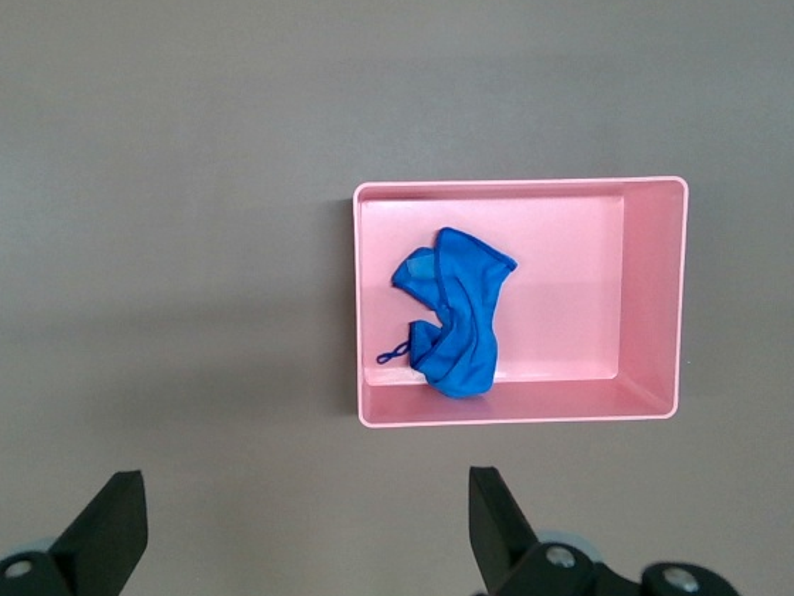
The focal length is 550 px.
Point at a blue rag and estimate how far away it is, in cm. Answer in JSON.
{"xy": [455, 280], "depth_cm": 60.1}
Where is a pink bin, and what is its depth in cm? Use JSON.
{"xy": [587, 318], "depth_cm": 63.3}
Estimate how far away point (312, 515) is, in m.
0.663
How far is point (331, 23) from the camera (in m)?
0.593
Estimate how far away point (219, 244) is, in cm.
62.2
